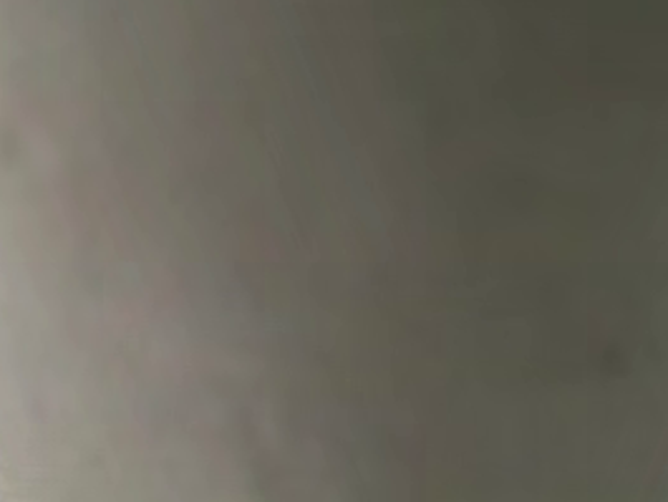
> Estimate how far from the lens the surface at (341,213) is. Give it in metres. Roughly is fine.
0.04
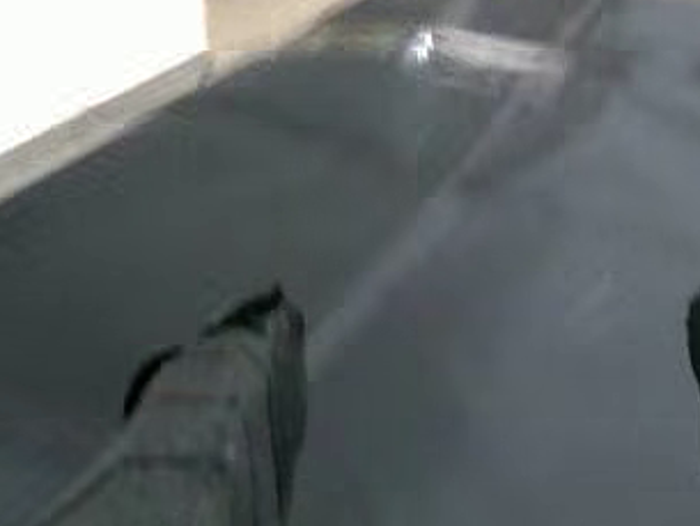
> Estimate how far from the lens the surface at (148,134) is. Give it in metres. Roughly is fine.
0.39
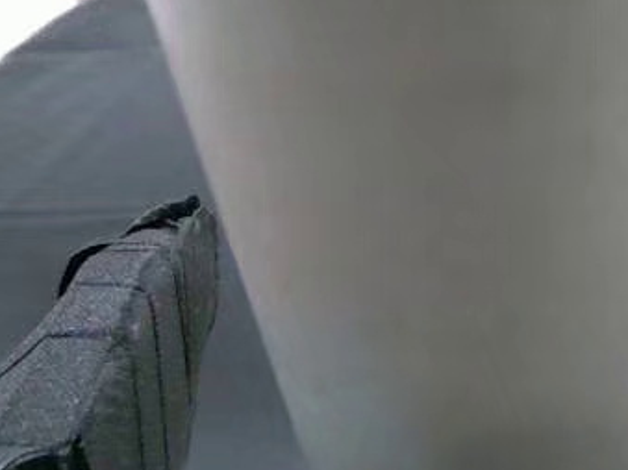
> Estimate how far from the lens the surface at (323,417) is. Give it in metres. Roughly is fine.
0.06
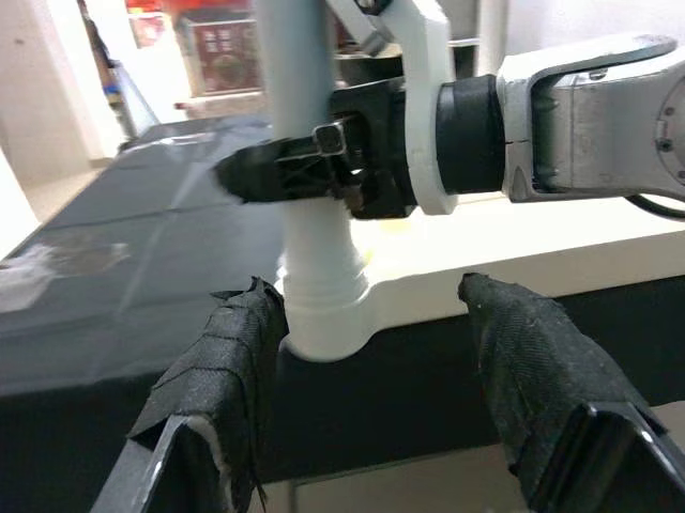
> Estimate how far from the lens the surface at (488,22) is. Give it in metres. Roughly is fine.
0.94
